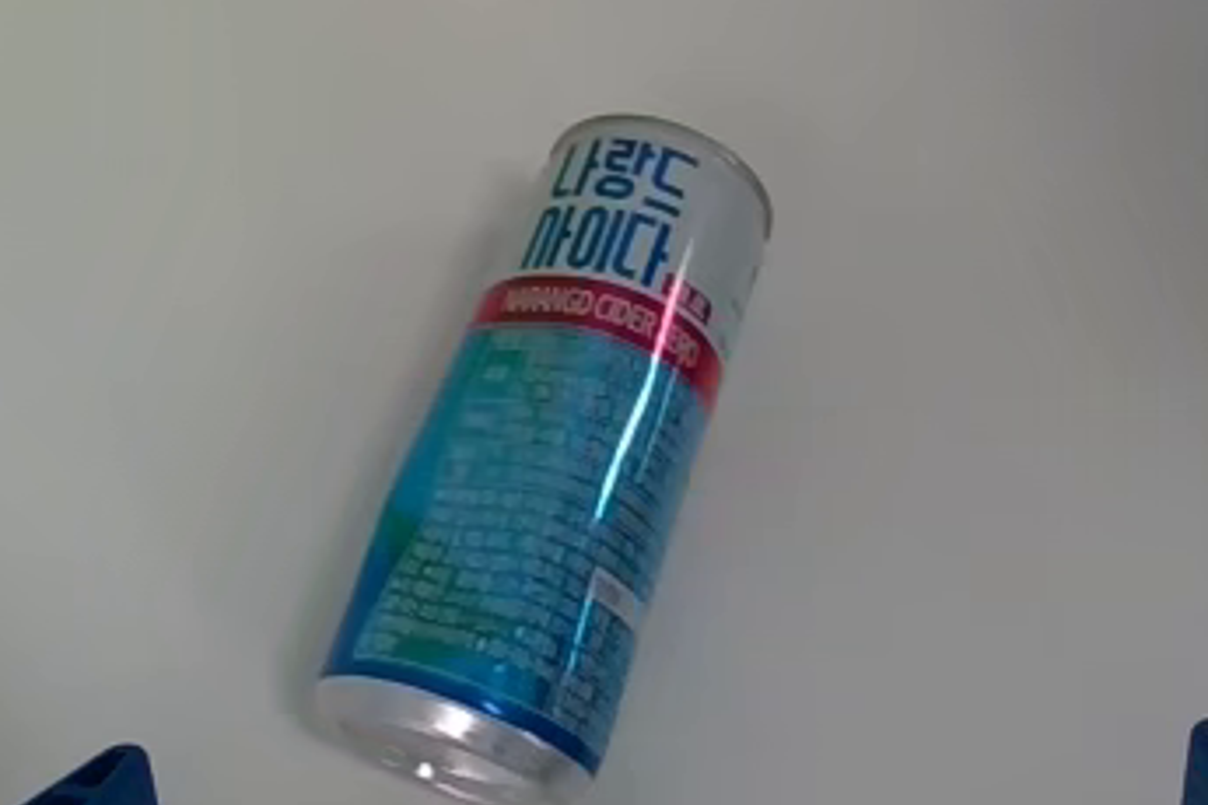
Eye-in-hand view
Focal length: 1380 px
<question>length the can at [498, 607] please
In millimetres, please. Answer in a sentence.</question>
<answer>The longest visible dimension of the can at [498, 607] is 138 millimeters.</answer>
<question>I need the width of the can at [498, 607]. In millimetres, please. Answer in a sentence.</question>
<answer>A grasp on the can at [498, 607] requires a jaw opening of about 51 millimeters.</answer>
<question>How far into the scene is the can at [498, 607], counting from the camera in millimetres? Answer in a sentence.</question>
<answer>The can at [498, 607] has a depth from the camera of 233 millimeters.</answer>
